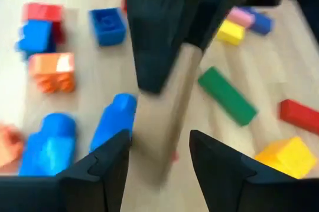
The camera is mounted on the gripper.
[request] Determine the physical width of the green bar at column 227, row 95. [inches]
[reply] Something like 1.0 in.
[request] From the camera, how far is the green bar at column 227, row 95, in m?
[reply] Somewhere near 0.215 m.
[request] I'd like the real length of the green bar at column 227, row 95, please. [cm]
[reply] Somewhere around 7.4 cm.
